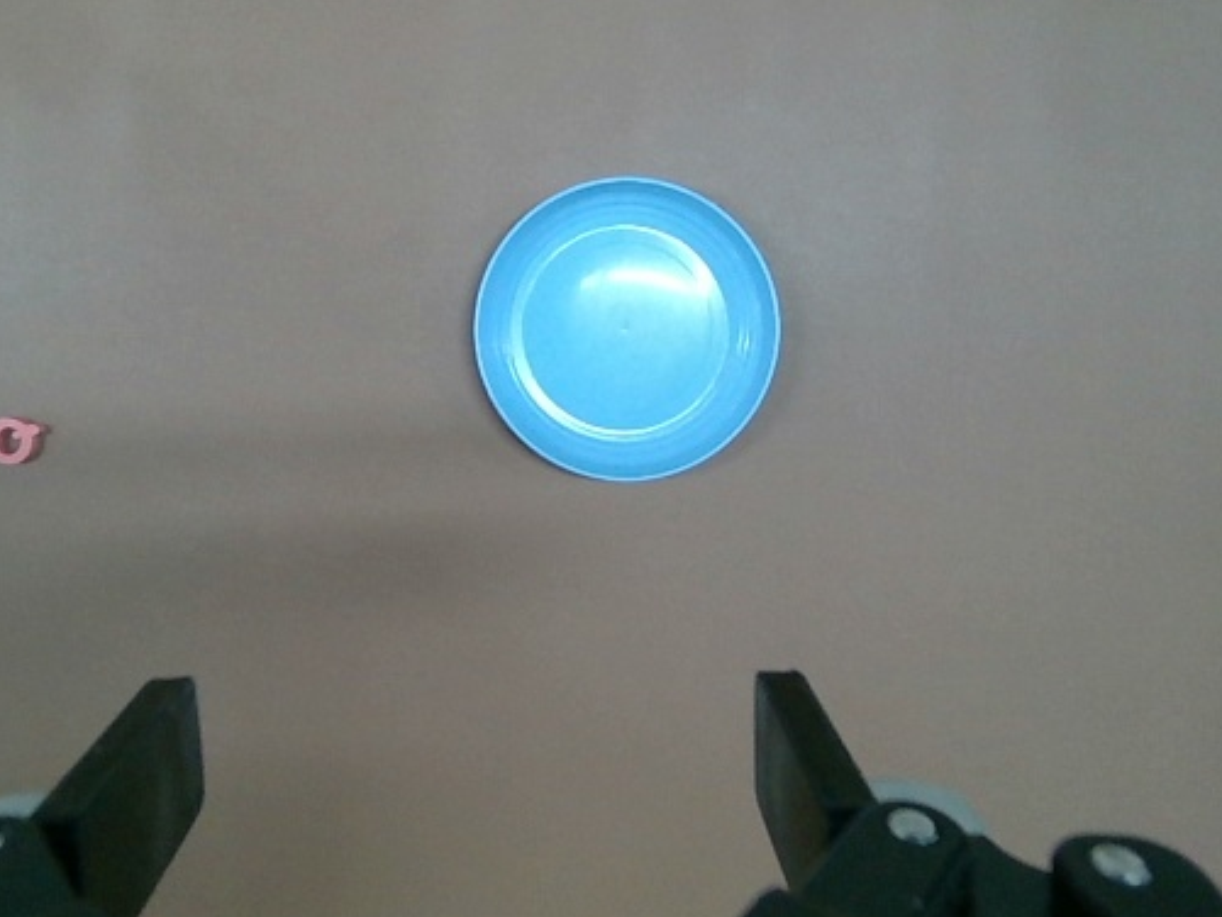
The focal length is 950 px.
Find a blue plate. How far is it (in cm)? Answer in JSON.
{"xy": [625, 328], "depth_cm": 63.1}
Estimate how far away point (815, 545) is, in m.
0.637
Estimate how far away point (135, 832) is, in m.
0.124
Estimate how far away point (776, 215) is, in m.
0.629
